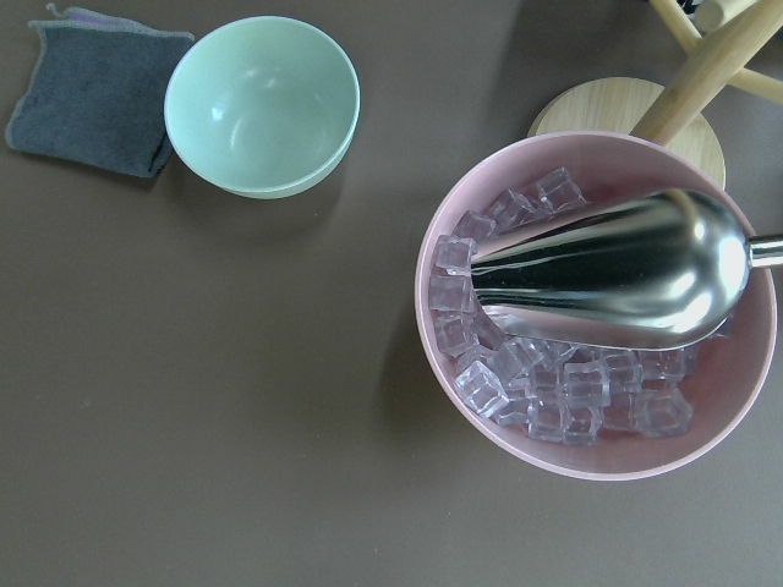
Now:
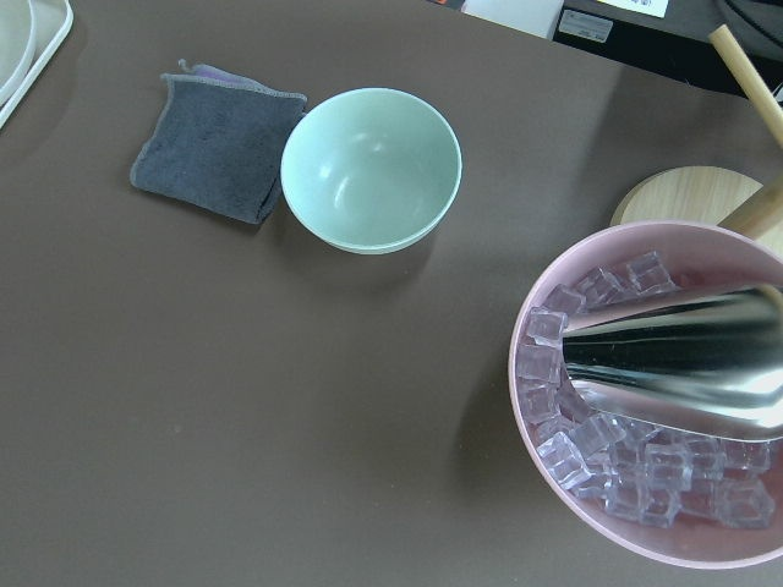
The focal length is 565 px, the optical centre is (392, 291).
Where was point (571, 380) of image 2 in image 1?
[484, 308]
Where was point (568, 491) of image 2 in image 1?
[489, 420]
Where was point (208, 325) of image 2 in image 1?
[109, 291]
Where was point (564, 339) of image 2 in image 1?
[472, 265]
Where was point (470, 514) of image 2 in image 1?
[400, 455]
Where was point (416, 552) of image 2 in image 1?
[348, 499]
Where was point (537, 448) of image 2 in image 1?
[455, 380]
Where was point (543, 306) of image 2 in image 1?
[454, 234]
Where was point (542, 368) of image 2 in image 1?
[456, 299]
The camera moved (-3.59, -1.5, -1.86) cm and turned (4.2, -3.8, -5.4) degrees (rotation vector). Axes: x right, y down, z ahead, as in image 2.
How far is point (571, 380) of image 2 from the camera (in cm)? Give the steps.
Same point in image 1: (484, 308)
Lens distortion: small
Without the rotation = (484, 308) rotated by (-4.2, 3.8, 5.4) degrees = (519, 361)
Shift in x = 519 - 571 = -52 px
Pixels from centre = 519 - 392 = 127 px
Depth = (focal length × move right - pixels from centre × move ahead) / shift = (565 × (-3.59) - 127 × (-1.86)) / (-52) = (-2028.35 - (-236.22)) / (-52) = -1792.13 / (-52) = 34.5 cm
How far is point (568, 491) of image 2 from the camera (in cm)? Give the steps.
Same point in image 1: (489, 420)
Lens distortion: small
Without the rotation = (489, 420) rotated by (-4.2, 3.8, 5.4) degrees = (515, 477)
Shift in x = 515 - 568 = -53 px
Pixels from centre = 515 - 392 = 123 px
Depth = (focal length × move right - pixels from centre × move ahead) / shift = (565 × (-3.59) - 123 × (-1.86)) / (-53) = (-2028.35 - (-228.78)) / (-53) = -1799.57 / (-53) = 34.0 cm
